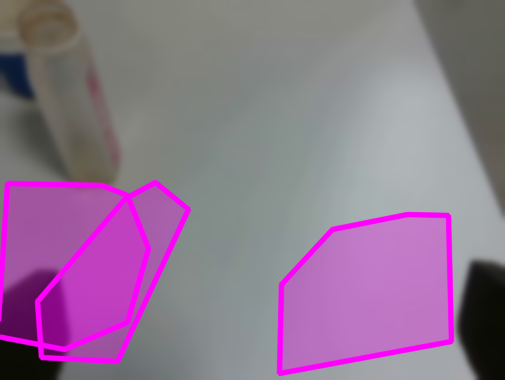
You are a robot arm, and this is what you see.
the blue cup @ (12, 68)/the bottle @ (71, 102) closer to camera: the bottle
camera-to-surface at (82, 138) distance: 37.1 centimetres
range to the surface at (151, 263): 37.3 centimetres
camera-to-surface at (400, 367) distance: 33.1 centimetres
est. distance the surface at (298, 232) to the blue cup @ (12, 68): 30.3 centimetres
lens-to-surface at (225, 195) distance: 41.4 centimetres
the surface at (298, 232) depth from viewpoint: 39.4 centimetres
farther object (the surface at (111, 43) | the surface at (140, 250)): the surface at (111, 43)
